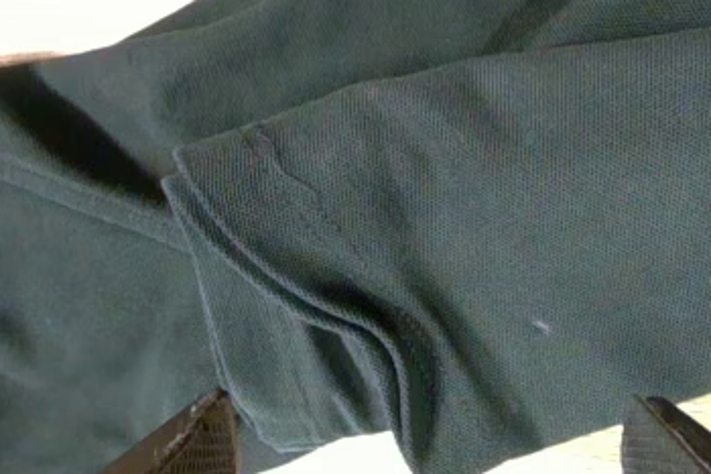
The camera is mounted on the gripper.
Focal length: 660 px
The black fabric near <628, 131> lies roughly 100 mm from the fingertips.
